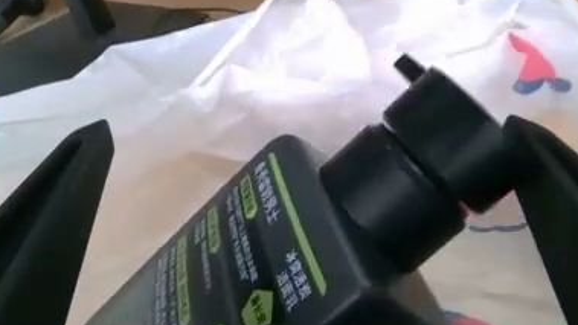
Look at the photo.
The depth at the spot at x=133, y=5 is fifty-three centimetres.
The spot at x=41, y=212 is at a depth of nine centimetres.
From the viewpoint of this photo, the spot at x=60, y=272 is nine centimetres away.
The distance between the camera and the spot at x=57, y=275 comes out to nine centimetres.
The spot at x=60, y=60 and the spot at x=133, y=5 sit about eleven centimetres from each other.
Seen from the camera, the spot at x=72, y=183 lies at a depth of ten centimetres.
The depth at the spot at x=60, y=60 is forty-six centimetres.
